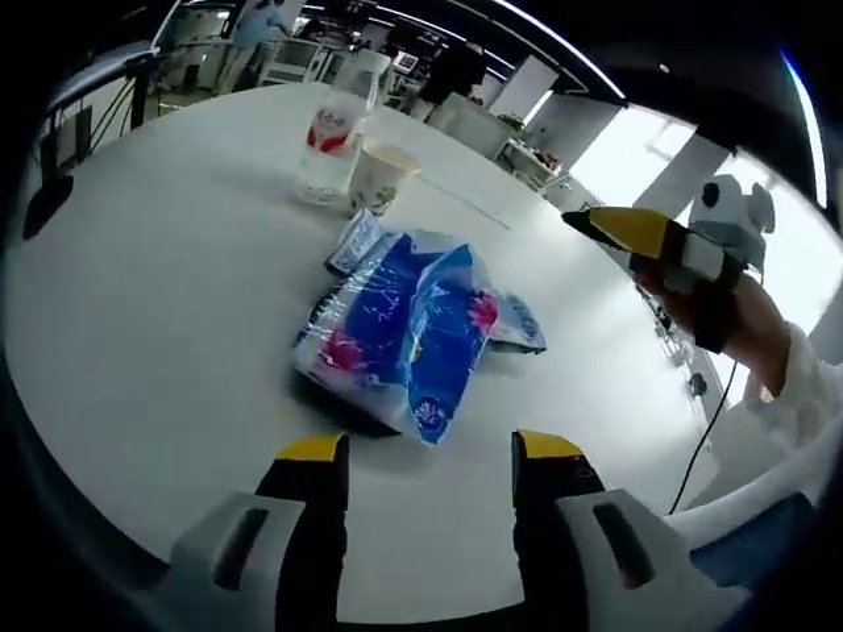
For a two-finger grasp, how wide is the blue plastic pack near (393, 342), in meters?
0.109 m.
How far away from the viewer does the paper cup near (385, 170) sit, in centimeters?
23.9 cm.
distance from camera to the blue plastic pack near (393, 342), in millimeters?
148 mm.
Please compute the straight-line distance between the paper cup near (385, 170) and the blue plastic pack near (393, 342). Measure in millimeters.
179 mm.
